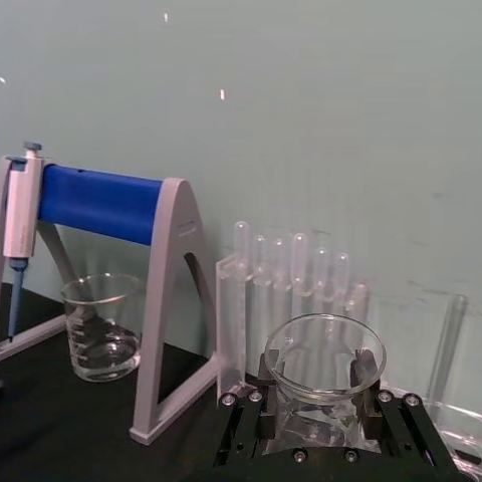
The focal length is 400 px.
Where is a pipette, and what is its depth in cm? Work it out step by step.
Pixel: (25, 175)
Edges: (17, 314), (27, 142)
Span in pixels = √((27 - 17)² + (314 - 142)²) = 172 px
Physical span ≈ 20.6 cm
Distance = focal length × physical span / span in pixels = 400 × 20.6 / 172 = 47.9 cm
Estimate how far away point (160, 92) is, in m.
0.489
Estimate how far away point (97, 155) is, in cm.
56.9
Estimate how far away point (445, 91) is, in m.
0.347
